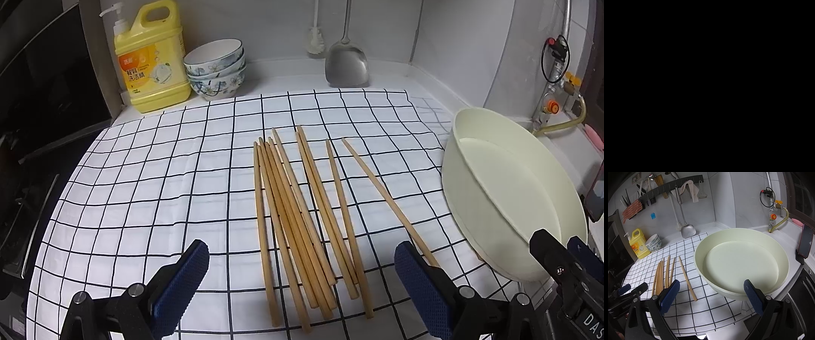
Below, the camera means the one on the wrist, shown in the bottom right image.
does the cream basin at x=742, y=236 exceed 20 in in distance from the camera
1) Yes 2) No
2) No
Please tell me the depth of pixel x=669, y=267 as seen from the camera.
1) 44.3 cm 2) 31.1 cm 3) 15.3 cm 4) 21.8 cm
2) 31.1 cm
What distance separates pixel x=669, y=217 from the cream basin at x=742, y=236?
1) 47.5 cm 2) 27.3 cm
1) 47.5 cm
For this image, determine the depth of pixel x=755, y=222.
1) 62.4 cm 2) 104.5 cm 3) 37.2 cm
3) 37.2 cm
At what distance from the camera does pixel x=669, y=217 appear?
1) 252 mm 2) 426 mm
2) 426 mm
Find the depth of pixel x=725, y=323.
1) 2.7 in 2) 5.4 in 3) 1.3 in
2) 5.4 in
